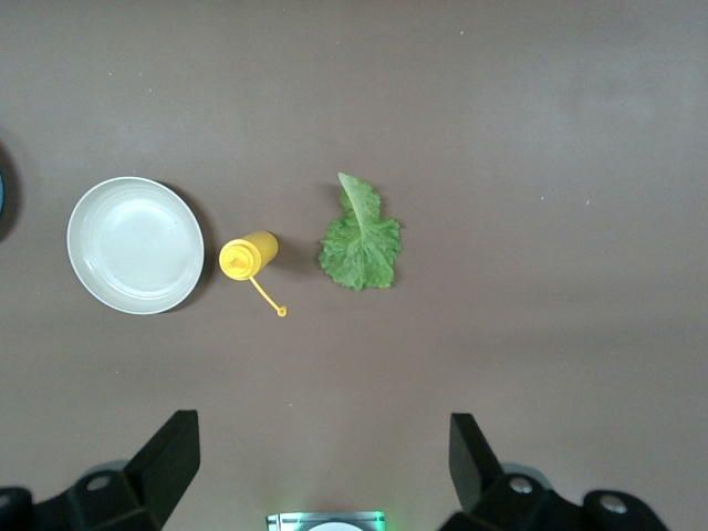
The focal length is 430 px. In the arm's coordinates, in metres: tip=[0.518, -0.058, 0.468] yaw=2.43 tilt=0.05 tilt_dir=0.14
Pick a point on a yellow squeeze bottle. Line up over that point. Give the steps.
Yellow squeeze bottle: pixel (245, 258)
Spot straight below the gripper: (356, 260)
Gap right in the picture: about -0.123 m
Gap up in the picture: about 0.021 m
Picture right, in the arm's axes = (cos(yaw), sin(yaw)) = (cos(2.43), sin(2.43)) = (-0.757, 0.653)
Picture up, in the arm's axes = (-sin(yaw), cos(yaw)) = (-0.653, -0.757)
Move = gap right * picture right + gap up * picture up = -0.123 * (-0.757, 0.653) + 0.021 * (-0.653, -0.757) = (0.079, -0.096) m
New position = tip + move = (0.518, -0.058) + (0.079, -0.096) = (0.597, -0.154) m
Distance to move = sqrt(0.079^2 + (-0.096)^2) = 0.124 m
Lined up before the move (within 0.02 m)? 0.124 >= 0.02, so no
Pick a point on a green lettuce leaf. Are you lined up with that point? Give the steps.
Green lettuce leaf: pixel (360, 237)
Spot straight below the gripper: (356, 260)
Gap right in the picture: about 0.005 m
Gap up in the picture: about 0.033 m
Picture right, in the arm's axes = (cos(yaw), sin(yaw)) = (cos(2.43), sin(2.43)) = (-0.757, 0.653)
Picture up, in the arm's axes = (-sin(yaw), cos(yaw)) = (-0.653, -0.757)
Move = gap right * picture right + gap up * picture up = 0.005 * (-0.757, 0.653) + 0.033 * (-0.653, -0.757) = (-0.025, -0.022) m
New position = tip + move = (0.518, -0.058) + (-0.025, -0.022) = (0.493, -0.080) m
Distance to move = sqrt((-0.025)^2 + (-0.022)^2) = 0.033 m
Lined up (within 0.02 m)? 0.033 >= 0.02, so no
